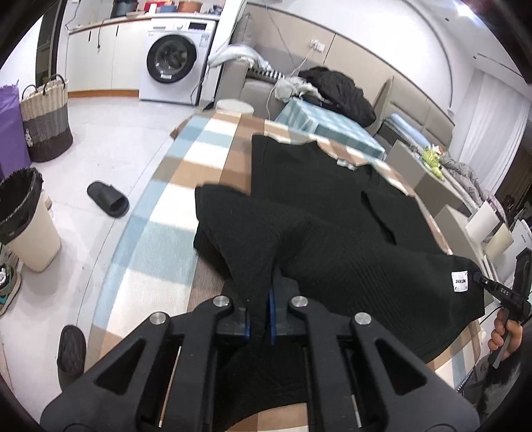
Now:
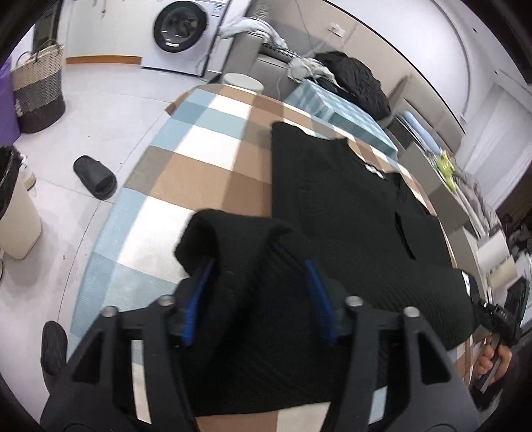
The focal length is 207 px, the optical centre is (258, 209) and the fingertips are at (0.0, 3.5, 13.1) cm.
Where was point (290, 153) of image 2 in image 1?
[264, 156]
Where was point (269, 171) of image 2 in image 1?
[250, 170]
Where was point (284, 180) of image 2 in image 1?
[259, 176]
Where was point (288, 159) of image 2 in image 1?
[264, 158]
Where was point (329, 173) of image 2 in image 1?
[302, 170]
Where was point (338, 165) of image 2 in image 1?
[311, 164]
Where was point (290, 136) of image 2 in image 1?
[263, 144]
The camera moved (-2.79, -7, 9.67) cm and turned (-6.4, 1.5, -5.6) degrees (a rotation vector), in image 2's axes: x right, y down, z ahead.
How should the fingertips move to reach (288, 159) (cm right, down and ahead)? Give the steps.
Same point in image 1: (264, 158)
Lens distortion: small
Corrected for the turn = (264, 158) rotated by (6.4, -1.5, 5.6) degrees = (265, 133)
Parallax in y = 133 − 159 = -26 px
Pixels from centre = 133 − 209 = -76 px
Depth = (focal length × move down − pixels from centre × move ahead) / parallax = (207 × (-7) − (-76) × 9.67) / (-26) = (-1449 − (-734.92)) / (-26) = -714.08 / (-26) = 27.5 cm
Right of the camera ≈ 4.2 cm
Down from the camera ≈ -6.9 cm
Offset = (right, down, depth) − fingertips = (4.2, -6.9, 27.5) − (0.0, 3.5, 13.1) = (4.2, -10.4, 14.4) cm
Between the fingers? no
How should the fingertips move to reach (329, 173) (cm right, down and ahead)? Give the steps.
Same point in image 1: (302, 170)
Lens distortion: too large to triangulate
Estimated depth ≈ 28.6 cm
Right of the camera ≈ 10.4 cm
Down from the camera ≈ -5.3 cm
Offset = (right, down, depth) − fingertips = (10.4, -5.3, 28.6) − (0.0, 3.5, 13.1) = (10.4, -8.8, 15.5) cm
Between the fingers? no
